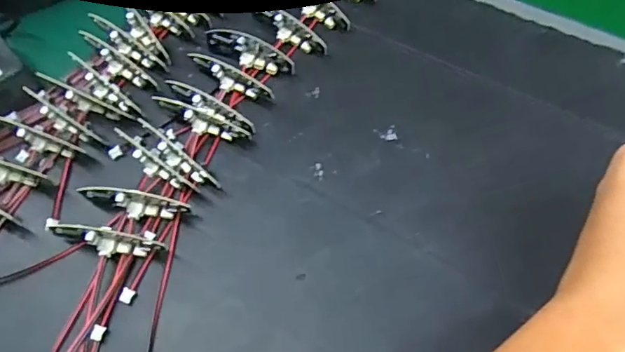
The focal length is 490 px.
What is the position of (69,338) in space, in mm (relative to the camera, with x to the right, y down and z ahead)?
(-124, 82, 247)

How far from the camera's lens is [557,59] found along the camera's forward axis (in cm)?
32.4

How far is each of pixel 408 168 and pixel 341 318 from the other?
0.325 feet

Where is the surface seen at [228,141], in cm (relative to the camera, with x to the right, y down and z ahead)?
(-5.3, -2.1, 30.5)

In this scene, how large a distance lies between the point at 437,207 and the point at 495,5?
176mm

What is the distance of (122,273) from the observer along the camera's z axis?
0.266 m

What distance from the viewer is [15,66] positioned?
31.5 centimetres

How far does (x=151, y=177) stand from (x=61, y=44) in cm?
16.4

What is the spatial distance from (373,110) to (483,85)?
0.075 metres

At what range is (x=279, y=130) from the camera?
1.018ft

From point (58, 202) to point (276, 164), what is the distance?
0.133 metres

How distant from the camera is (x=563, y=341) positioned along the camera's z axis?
15.8cm

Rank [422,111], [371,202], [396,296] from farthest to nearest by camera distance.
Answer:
[422,111] → [371,202] → [396,296]

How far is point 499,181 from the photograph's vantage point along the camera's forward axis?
0.284m

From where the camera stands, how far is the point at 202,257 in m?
0.272

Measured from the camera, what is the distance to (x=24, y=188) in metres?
0.295

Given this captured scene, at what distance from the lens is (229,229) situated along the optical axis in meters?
0.280

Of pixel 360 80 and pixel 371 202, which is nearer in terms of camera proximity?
pixel 371 202

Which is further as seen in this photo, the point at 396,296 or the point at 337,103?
the point at 337,103

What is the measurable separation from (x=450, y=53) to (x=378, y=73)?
51mm

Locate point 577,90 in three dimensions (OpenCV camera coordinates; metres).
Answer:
(0.171, -0.055, 0.313)

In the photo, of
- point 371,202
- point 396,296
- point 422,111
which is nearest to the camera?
point 396,296
